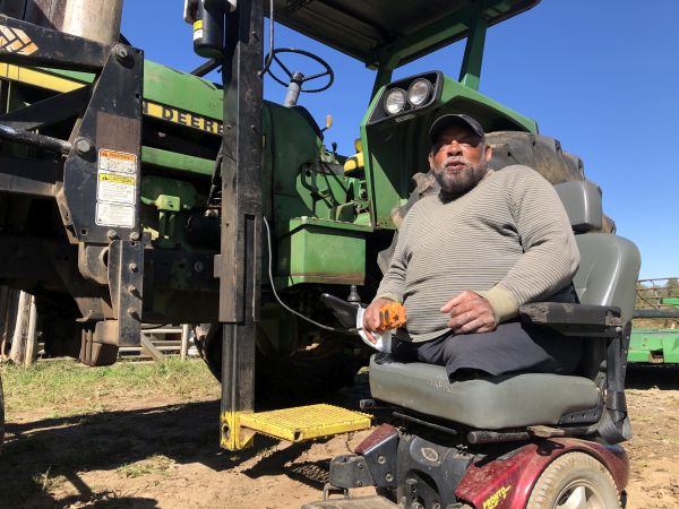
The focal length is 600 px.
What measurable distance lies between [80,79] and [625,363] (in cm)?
276

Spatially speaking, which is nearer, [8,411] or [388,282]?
[388,282]

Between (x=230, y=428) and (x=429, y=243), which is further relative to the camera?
(x=230, y=428)

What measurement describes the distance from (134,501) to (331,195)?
6.84 feet

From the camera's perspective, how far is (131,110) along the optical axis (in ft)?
8.16

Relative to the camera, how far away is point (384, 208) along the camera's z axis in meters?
3.35

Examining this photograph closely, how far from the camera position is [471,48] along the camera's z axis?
3.65m

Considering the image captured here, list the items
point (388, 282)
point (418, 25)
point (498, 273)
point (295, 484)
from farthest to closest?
1. point (418, 25)
2. point (295, 484)
3. point (388, 282)
4. point (498, 273)

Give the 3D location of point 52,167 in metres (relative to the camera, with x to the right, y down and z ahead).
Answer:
(-1.17, -0.35, 2.45)

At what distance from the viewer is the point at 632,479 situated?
9.38ft

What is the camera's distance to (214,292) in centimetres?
292

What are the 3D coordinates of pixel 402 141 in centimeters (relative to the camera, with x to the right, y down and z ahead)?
(36, -64, 342)

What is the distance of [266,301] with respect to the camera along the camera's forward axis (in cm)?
326

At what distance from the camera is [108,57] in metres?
2.45

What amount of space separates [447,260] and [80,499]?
1.86 meters

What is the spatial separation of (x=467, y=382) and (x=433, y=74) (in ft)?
5.74

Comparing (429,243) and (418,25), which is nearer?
(429,243)

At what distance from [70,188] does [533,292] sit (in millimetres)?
1756

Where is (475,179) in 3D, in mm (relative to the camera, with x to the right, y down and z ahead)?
(493, -272, 2160)

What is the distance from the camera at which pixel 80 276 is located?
2746 millimetres

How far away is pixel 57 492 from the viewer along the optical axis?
8.68ft

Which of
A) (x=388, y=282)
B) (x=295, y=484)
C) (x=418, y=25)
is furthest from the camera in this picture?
(x=418, y=25)

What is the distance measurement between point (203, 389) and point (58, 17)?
3477 millimetres
